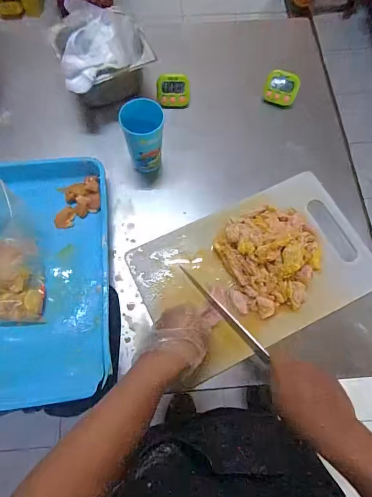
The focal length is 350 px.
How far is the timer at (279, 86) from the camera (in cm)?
71.1
